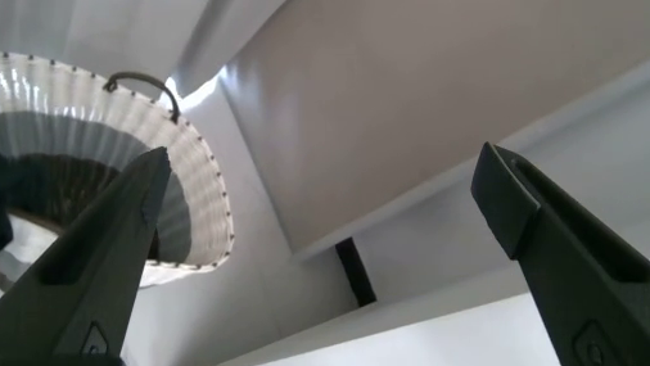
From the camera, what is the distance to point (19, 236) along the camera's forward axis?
59.7 centimetres

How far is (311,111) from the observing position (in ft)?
4.428

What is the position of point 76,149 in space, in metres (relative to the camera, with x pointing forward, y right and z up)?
(0.888, -0.562, 0.075)

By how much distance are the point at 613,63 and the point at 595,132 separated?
14.3 centimetres

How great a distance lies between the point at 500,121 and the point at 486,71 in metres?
0.125

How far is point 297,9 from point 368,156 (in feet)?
1.800

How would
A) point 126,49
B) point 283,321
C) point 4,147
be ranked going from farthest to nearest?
point 283,321 → point 126,49 → point 4,147

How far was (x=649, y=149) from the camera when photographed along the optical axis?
2.830 feet

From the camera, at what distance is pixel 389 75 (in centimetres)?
116.9

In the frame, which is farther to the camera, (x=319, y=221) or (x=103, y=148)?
(x=319, y=221)

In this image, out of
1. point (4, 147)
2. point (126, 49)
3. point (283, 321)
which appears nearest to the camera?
point (4, 147)

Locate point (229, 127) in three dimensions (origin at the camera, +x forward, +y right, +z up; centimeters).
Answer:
(148.9, -35.2, 20.2)

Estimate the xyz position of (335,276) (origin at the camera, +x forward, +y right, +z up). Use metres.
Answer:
(1.581, 0.037, -0.350)

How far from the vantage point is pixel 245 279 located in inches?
51.54

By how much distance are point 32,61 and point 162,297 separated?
693 millimetres

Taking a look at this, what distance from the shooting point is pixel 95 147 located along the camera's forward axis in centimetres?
88.9

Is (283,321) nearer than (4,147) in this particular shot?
No

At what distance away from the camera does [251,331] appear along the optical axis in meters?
1.259

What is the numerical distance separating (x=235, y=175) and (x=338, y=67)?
501 mm

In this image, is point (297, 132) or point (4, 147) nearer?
point (4, 147)

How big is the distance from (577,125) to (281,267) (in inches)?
37.15

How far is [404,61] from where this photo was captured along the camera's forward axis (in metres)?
1.137

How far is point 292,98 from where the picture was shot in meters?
1.396
